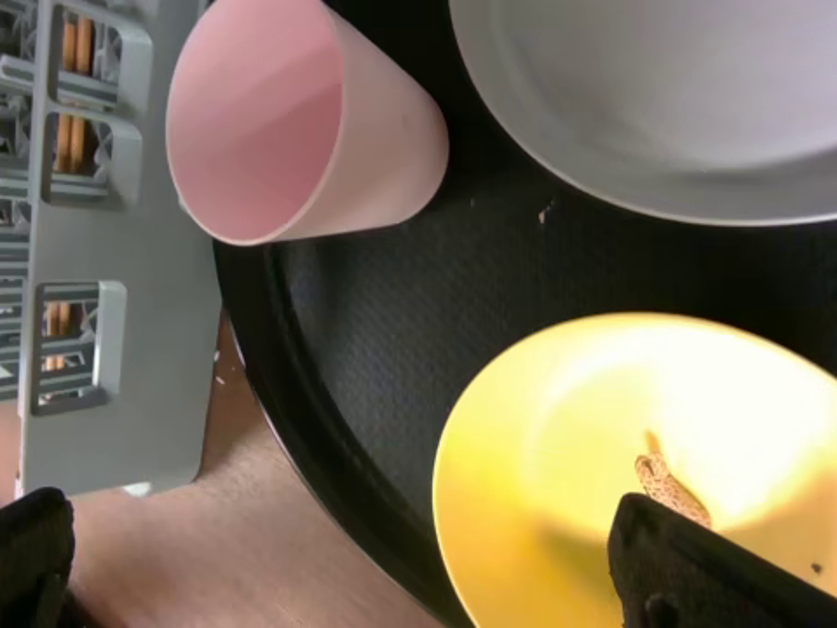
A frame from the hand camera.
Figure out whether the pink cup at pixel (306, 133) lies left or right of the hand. Left
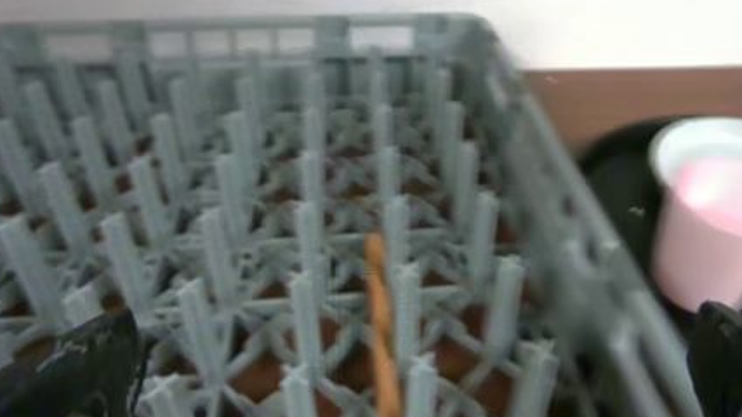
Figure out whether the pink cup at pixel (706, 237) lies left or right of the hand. Right
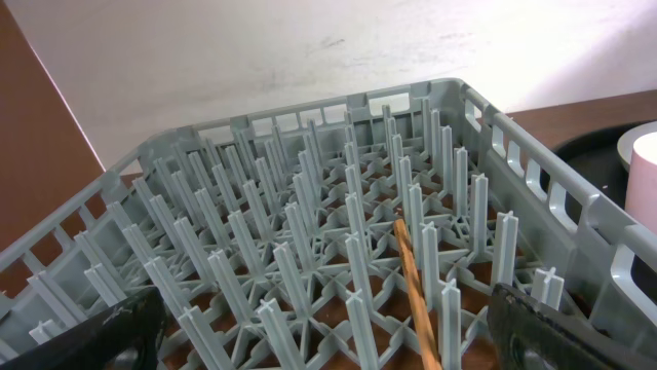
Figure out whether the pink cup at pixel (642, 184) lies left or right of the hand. Right
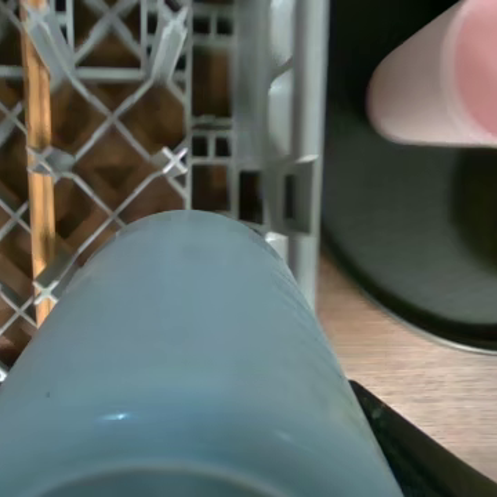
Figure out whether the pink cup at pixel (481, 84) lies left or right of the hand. Right
